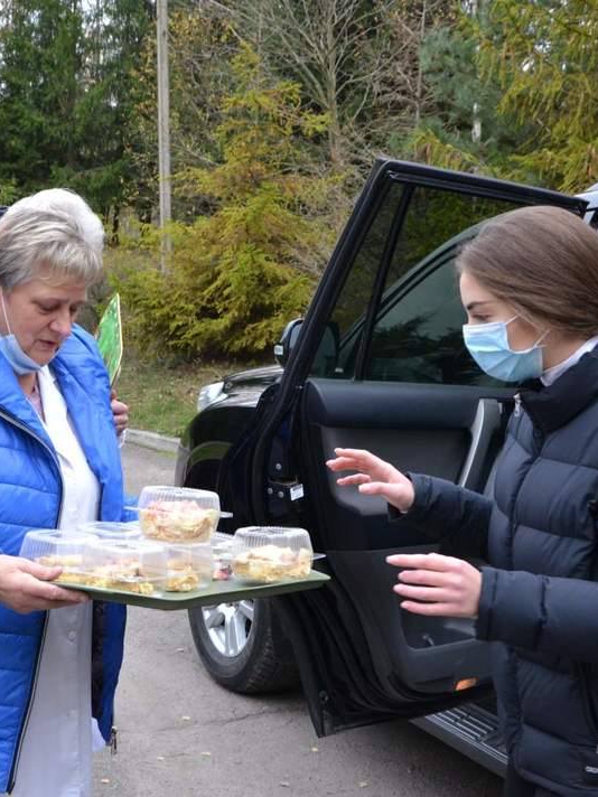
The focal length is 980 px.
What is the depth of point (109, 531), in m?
2.168
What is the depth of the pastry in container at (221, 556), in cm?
227.6
